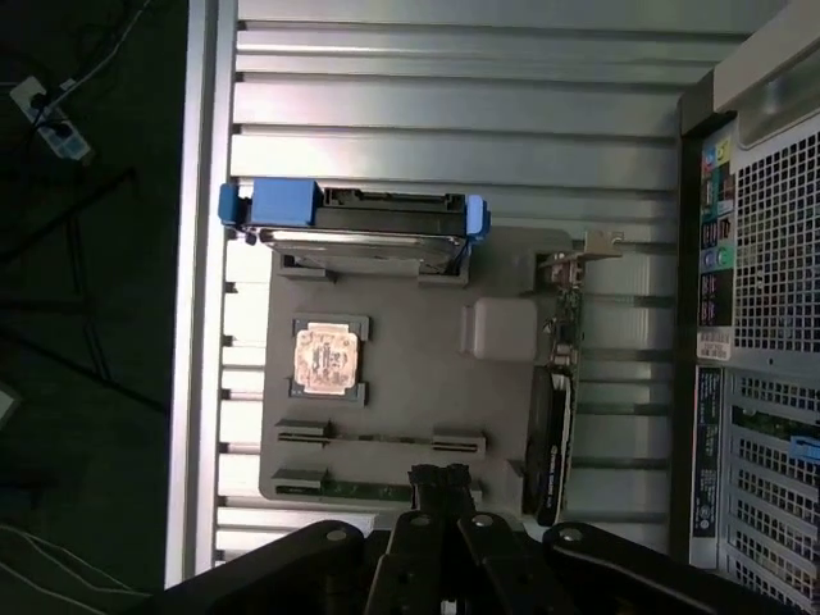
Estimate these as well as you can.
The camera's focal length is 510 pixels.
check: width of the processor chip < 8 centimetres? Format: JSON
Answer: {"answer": true}
